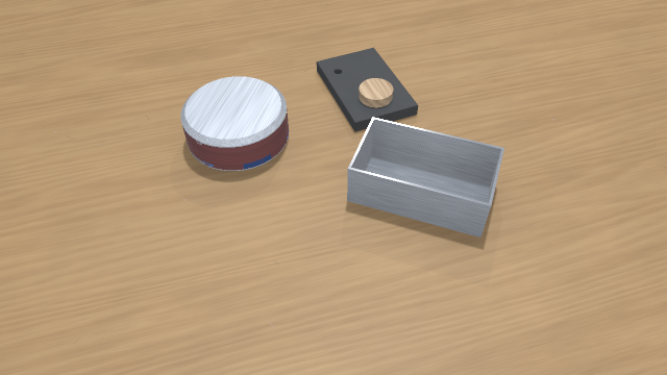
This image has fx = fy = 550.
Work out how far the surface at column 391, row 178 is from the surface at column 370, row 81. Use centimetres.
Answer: 13.1
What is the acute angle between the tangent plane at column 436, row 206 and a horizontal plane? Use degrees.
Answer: 90
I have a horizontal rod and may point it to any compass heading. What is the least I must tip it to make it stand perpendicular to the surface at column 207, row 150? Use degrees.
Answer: 0
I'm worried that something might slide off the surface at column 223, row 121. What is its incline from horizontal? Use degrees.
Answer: 0
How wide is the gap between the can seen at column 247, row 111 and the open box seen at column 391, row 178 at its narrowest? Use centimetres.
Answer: 6.7
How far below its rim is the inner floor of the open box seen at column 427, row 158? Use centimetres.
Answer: 3.4
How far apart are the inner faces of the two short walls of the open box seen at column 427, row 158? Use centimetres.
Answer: 9.8
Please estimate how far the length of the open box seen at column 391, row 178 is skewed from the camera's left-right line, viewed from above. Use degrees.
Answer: 20
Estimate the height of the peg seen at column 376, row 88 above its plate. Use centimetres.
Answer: 0.9
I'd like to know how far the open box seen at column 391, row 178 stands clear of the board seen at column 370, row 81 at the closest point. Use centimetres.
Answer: 2.5
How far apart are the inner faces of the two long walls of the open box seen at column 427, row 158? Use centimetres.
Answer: 5.5
